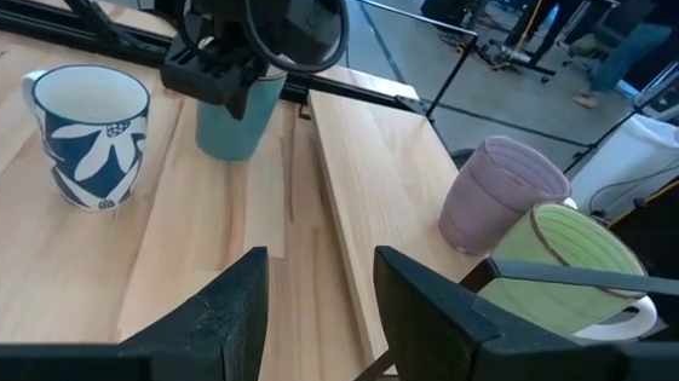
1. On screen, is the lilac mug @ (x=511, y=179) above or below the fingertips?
In the photo, the lilac mug @ (x=511, y=179) is above the fingertips.
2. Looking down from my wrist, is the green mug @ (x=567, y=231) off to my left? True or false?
false
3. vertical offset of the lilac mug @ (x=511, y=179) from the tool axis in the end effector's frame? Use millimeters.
The gripper's vertical error to the lilac mug @ (x=511, y=179), expressed in its own frame, is 50 millimeters down.
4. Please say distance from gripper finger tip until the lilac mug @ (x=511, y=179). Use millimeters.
288 millimeters, roughly.
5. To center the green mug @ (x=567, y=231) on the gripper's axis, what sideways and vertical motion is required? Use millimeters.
Move the gripper 209 millimeters right and 81 millimeters down.
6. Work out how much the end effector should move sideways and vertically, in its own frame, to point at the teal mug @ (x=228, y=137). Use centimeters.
To line the gripper up with the teal mug @ (x=228, y=137) in its own frame, it should move 7.9 centimeters left and 3.9 centimeters down.
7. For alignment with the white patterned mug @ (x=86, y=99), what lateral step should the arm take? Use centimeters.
Looks like 18.8 centimeters left.
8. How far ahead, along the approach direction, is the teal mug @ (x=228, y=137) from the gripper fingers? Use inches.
Around 13.1 inches forward.
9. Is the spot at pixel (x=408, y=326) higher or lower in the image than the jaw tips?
The spot at pixel (x=408, y=326) is lower in the image.
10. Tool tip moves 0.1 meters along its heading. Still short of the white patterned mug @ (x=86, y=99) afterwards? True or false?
true
